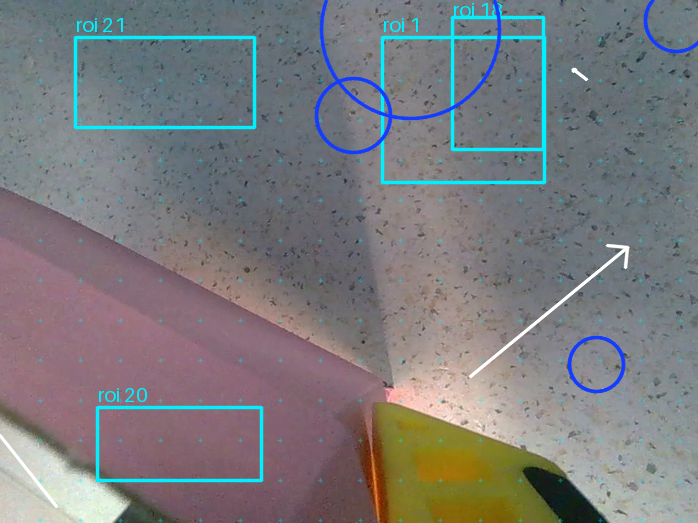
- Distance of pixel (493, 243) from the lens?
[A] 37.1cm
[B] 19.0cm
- [B]
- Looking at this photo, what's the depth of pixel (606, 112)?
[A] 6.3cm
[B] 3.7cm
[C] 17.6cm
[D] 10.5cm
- [C]
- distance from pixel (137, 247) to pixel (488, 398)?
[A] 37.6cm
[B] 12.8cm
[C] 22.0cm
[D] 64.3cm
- [C]
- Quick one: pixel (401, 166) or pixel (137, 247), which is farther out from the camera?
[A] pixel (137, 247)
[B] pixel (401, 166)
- [A]
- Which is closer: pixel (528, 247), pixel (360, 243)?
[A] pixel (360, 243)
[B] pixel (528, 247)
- [B]
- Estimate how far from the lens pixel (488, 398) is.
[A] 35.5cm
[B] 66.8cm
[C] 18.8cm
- [C]
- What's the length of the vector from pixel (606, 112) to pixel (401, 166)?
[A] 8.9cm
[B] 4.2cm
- [A]
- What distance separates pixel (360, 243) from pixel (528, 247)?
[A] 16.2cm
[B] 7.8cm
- [B]
